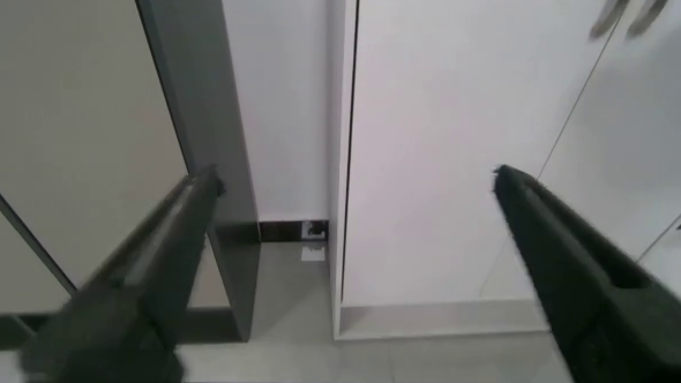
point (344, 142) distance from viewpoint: 40.3 centimetres.
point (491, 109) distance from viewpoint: 38.2 centimetres.
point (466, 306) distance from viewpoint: 74.6 centimetres.
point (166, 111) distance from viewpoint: 36.2 centimetres.
